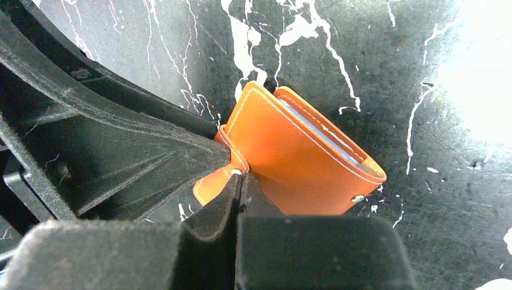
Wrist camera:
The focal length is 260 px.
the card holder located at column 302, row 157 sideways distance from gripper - 3 centimetres to the right.
